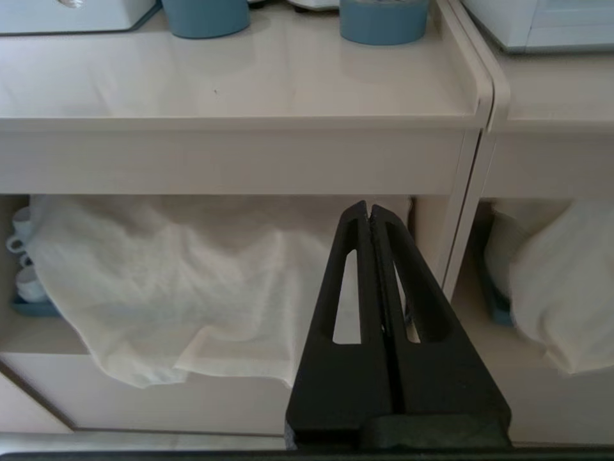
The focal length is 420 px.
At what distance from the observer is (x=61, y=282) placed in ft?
2.597

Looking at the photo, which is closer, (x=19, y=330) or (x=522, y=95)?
(x=522, y=95)

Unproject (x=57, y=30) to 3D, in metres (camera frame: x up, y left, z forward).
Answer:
(0.288, 0.359, 0.628)

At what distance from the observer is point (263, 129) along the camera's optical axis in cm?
42.7

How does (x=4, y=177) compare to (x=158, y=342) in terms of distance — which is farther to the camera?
(x=158, y=342)

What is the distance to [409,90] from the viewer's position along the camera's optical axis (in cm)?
44.0

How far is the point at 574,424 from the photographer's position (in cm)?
88.1

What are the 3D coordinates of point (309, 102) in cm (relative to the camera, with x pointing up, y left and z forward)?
(13.2, -0.3, 43.5)

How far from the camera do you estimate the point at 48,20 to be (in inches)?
24.41

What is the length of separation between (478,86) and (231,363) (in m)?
0.616

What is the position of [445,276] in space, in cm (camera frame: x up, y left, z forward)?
(-6.3, -19.0, 56.2)

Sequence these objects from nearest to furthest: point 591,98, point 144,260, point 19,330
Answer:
point 591,98 → point 144,260 → point 19,330

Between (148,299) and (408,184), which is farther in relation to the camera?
(148,299)

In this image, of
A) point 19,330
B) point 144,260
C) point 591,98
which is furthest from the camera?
point 19,330

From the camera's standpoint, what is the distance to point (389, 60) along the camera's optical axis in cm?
50.1

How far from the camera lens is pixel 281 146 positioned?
0.441m

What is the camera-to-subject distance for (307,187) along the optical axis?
1.573 ft

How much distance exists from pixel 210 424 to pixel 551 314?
78.9 cm

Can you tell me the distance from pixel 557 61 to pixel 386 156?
246 millimetres

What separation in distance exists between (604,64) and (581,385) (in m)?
0.589

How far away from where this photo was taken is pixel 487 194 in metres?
0.466

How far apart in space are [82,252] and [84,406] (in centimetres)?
43.0

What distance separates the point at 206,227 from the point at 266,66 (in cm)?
31.4
